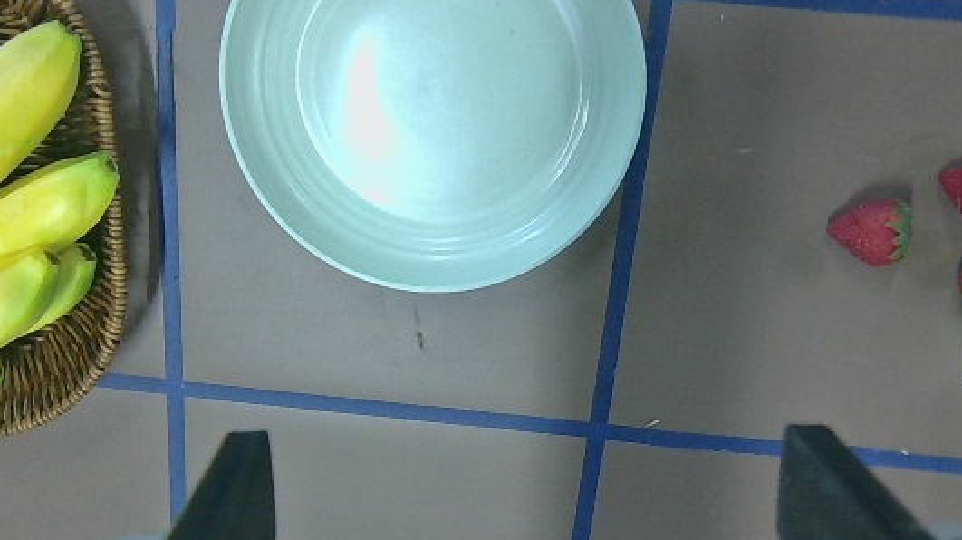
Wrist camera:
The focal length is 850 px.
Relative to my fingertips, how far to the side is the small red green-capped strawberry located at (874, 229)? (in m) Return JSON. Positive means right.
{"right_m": 0.177}
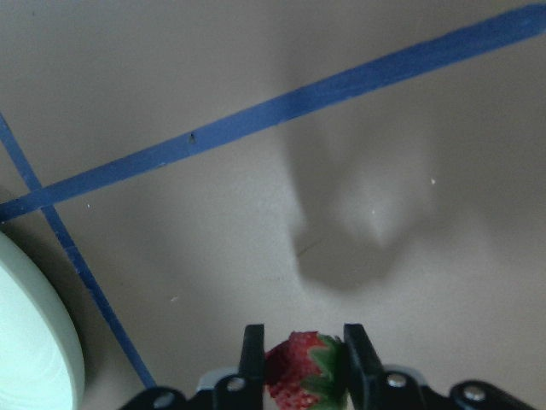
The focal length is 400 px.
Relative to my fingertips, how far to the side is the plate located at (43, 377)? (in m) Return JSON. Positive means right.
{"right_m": -0.165}
